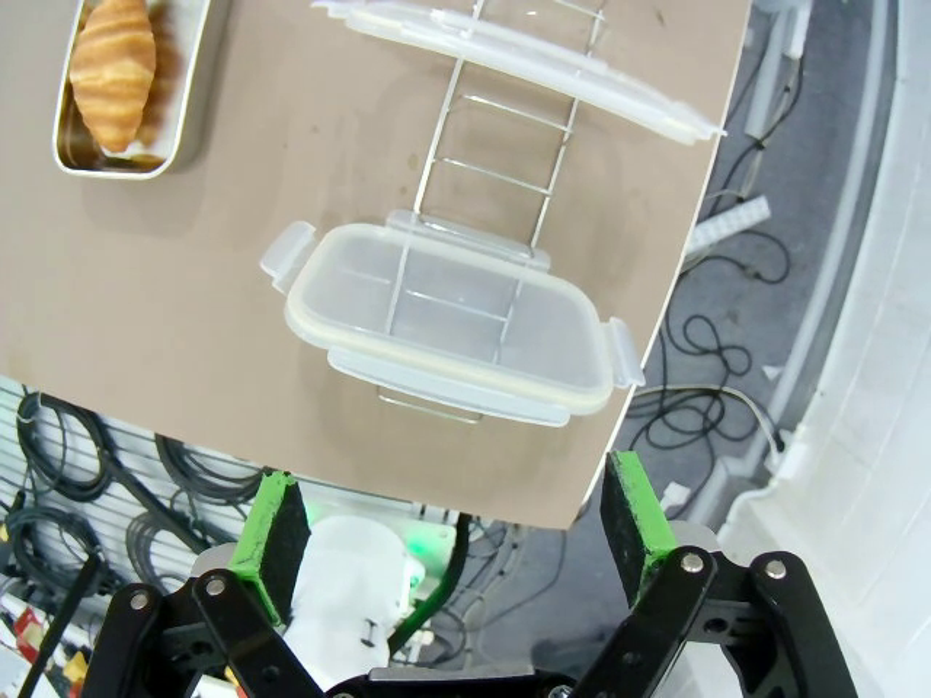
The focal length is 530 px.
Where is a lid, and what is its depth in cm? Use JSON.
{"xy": [422, 316], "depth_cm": 28.6}
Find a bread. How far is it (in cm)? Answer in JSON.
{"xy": [111, 73], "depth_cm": 28.4}
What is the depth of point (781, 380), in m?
1.41
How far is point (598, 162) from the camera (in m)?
0.37
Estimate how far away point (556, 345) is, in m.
0.30
